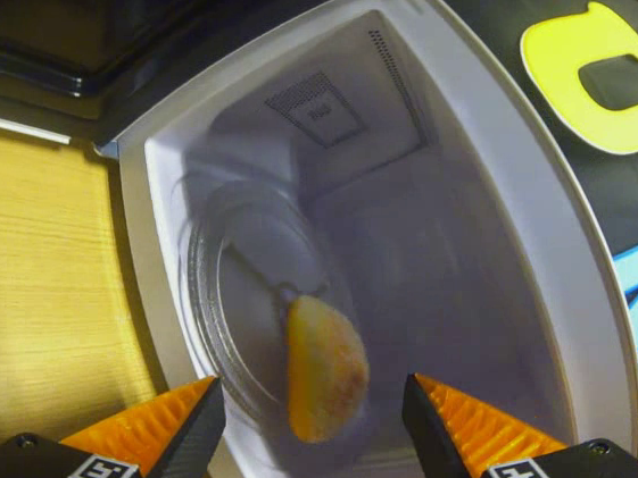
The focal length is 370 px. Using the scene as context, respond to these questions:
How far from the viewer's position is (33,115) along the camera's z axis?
5.92 inches

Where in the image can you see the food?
[325,369]

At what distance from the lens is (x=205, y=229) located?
0.23 metres

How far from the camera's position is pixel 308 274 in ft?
1.11

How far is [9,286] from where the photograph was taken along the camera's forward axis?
0.448 ft

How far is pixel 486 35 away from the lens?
0.47 m

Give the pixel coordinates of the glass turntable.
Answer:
[235, 295]

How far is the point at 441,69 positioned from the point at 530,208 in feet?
0.24

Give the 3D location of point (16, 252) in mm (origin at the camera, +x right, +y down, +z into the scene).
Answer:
(-166, 9, 147)

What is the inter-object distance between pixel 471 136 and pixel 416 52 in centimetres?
5.2

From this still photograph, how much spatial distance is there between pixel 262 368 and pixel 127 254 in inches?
4.88

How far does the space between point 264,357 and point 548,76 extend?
0.61 meters

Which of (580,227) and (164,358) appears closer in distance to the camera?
(580,227)

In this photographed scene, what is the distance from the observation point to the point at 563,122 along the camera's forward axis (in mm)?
424

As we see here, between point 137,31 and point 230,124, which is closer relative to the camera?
point 137,31

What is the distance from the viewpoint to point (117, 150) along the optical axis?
0.22m

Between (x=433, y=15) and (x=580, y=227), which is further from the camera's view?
(x=433, y=15)

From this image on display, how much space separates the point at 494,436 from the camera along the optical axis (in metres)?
0.09

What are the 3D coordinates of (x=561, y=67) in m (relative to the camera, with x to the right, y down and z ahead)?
(0.409, -0.325, 0.440)
